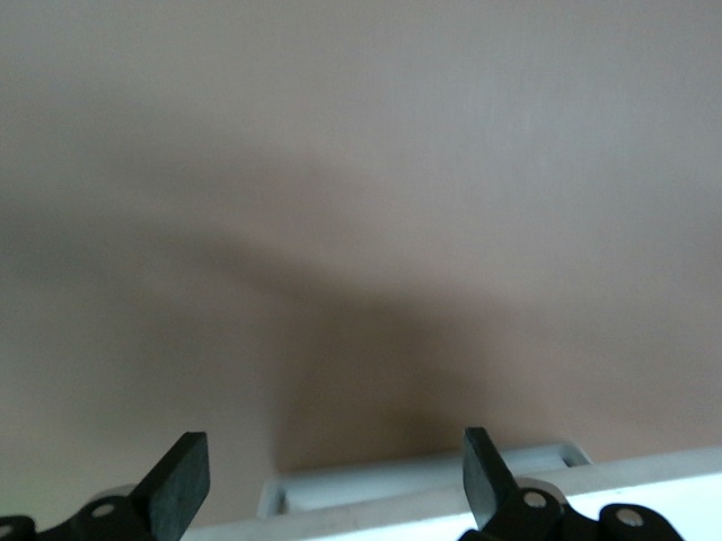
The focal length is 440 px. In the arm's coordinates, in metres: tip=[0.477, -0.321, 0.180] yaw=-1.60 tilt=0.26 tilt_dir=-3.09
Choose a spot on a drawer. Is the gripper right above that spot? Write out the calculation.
Drawer: pixel (429, 473)
Where the gripper would land: (345, 273)
Error right in the picture ≈ 0.069 m
Error up in the picture ≈ -0.183 m
Picture right, in the arm's axes = (cos(yaw), sin(yaw)) = (cos(-1.60), sin(-1.60)) = (-0.029, -1.000)
Picture up, in the arm's axes = (-sin(yaw), cos(yaw)) = (1.000, -0.029)
Move = error right * picture right + error up * picture up = 0.069 * (-0.029, -1.000) + (-0.183) * (1.000, -0.029) = (-0.185, -0.064) m
Target = tip + move = (0.477, -0.321) + (-0.185, -0.064) = (0.292, -0.385) m
Distance to move = sqrt((-0.185)^2 + (-0.064)^2) = 0.196 m
Lined up (within 0.02 m)? 0.196 >= 0.02, so no
